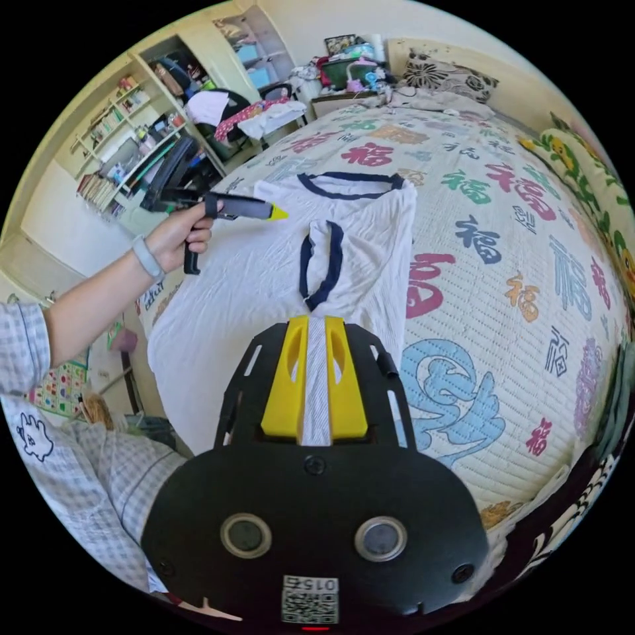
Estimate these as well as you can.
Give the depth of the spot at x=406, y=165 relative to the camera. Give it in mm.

309

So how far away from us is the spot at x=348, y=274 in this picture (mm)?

255

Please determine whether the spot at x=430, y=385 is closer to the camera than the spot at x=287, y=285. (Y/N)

Y

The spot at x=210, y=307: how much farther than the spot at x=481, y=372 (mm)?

158

